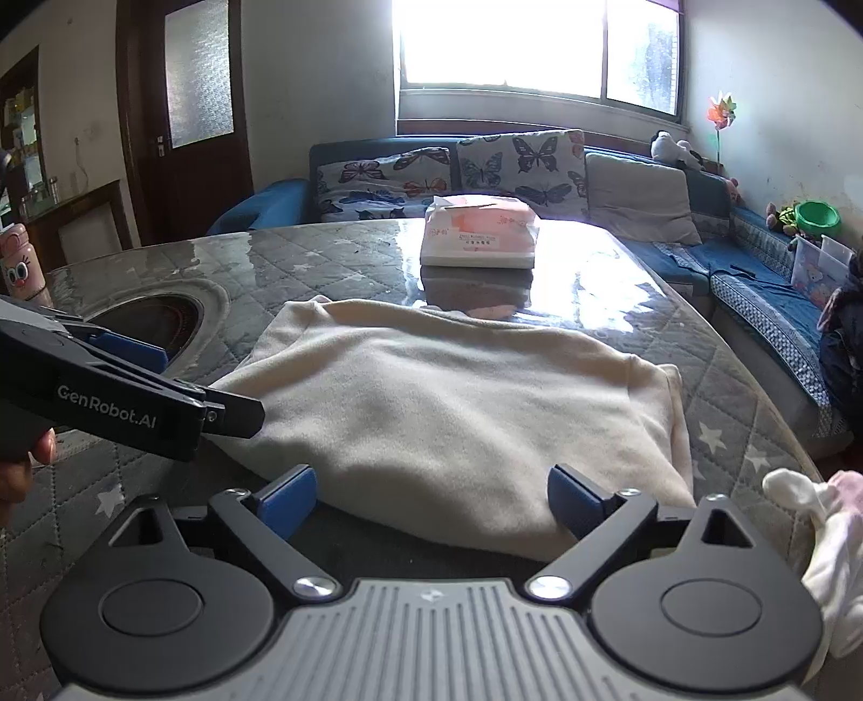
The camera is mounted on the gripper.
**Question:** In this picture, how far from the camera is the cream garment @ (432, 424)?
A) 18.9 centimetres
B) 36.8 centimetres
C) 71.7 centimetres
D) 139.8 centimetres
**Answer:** A

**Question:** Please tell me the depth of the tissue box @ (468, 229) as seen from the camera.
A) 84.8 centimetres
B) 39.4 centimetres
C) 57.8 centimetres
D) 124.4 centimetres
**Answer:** B

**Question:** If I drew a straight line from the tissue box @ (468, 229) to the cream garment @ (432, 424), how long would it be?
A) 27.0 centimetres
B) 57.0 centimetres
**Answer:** A

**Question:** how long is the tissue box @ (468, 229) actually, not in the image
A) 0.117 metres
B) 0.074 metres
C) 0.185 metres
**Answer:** A

